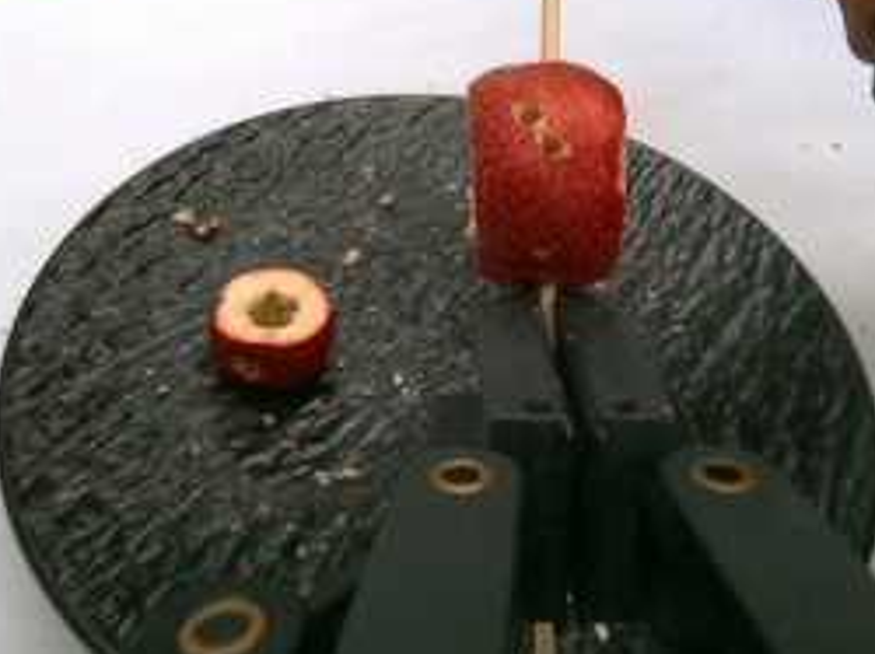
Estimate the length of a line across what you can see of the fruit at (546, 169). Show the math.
Physical span ~ 2.5 cm
Edge pixels: (546, 61), (546, 281)
Span in pixels = 281 - 61 = 220 px
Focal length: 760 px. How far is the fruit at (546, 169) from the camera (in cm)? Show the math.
Distance = focal length * physical span / span in pixels = 760 * 2.5 / 220 = 8.6 cm
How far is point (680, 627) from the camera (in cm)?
7.1
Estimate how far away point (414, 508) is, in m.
0.067
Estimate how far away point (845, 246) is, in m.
0.268
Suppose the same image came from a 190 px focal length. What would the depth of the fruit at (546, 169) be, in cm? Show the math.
Distance = focal length * physical span / span in pixels = 190 * 2.5 / 220 = 2.2 cm
